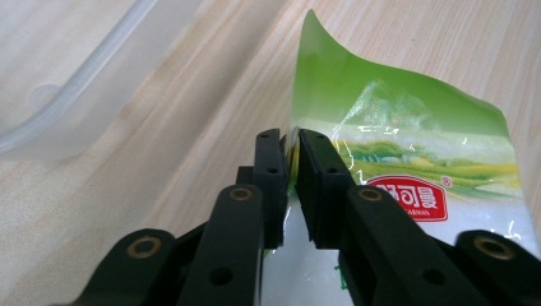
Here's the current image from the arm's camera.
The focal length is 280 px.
- quick q: point (457, 254) farther from cam than point (280, 41)? Return a boolean.
- false
- Verify: point (207, 97) has smaller depth from the camera than point (526, 114). Return a boolean.
- true
- Camera-wise, point (1, 167) or point (250, 28), which is closer?
- point (1, 167)
- Let me know whether point (63, 17) is farther from the camera than 20 centimetres. Return a boolean.
- false
